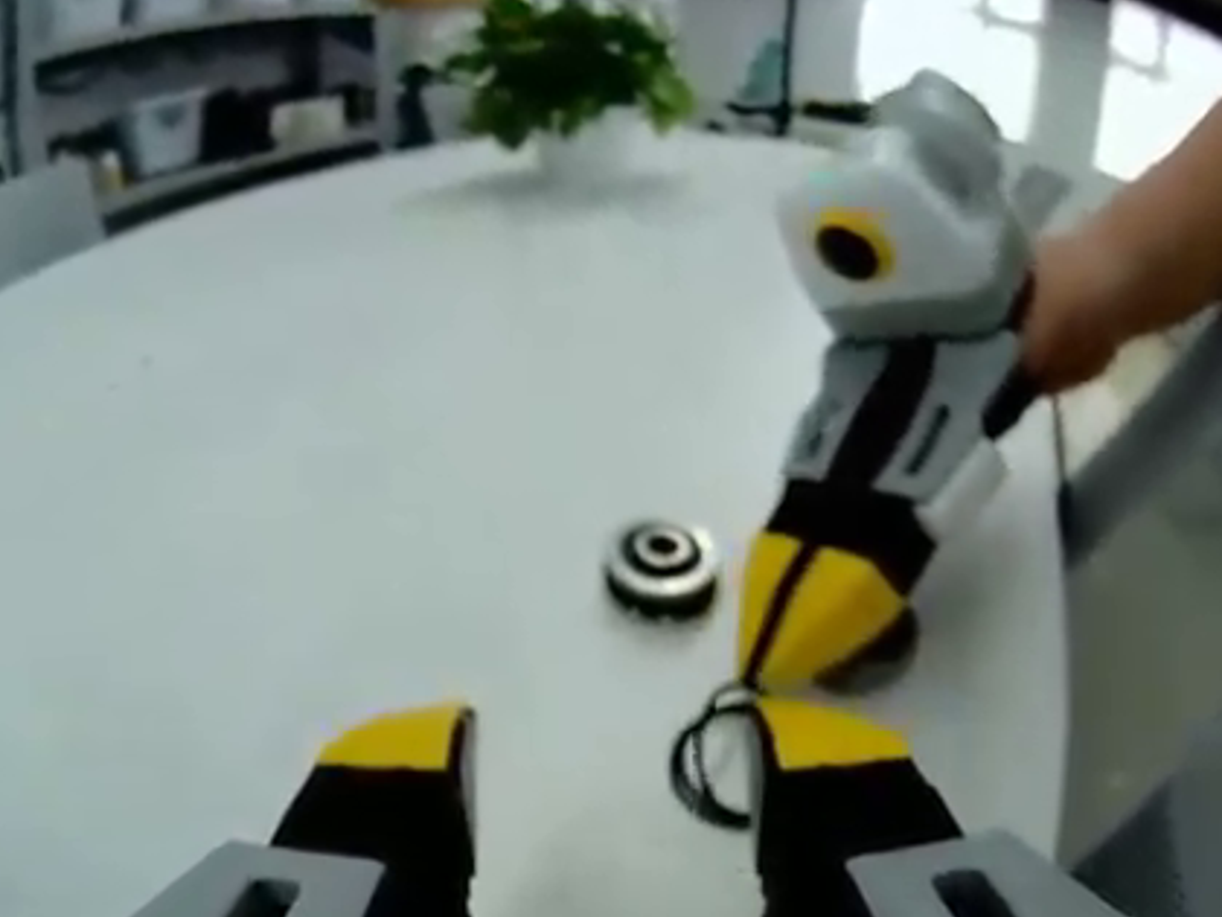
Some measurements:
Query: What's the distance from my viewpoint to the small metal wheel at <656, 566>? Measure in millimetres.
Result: 217
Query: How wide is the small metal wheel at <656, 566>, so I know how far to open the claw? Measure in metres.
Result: 0.041
